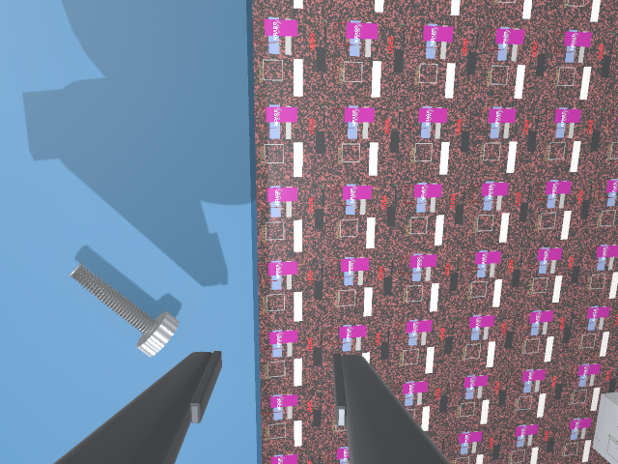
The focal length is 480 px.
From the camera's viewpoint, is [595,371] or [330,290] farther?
[595,371]

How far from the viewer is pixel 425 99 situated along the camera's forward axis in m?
1.037

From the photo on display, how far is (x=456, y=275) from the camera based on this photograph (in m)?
1.154

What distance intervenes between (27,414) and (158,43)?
12.9cm

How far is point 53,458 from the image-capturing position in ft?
0.547

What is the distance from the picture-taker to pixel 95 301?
157 mm

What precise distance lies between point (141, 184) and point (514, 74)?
1.093 m

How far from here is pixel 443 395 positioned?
4.034 feet

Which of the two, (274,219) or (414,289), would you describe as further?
(414,289)

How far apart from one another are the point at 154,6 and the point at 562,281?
1.289 m

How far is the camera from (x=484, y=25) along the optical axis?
102.2cm

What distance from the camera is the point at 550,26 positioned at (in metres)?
1.050

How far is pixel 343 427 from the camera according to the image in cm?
119.6

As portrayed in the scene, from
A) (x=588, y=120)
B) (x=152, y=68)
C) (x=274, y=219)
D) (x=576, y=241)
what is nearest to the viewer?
(x=152, y=68)

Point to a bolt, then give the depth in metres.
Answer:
[149,327], 0.153 metres

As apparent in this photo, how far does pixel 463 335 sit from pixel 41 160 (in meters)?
1.185

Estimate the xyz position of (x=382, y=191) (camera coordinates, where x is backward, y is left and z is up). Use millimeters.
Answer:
(-1069, -165, 89)

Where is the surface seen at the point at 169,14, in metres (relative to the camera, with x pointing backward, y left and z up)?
(-0.141, 0.041, 0.064)
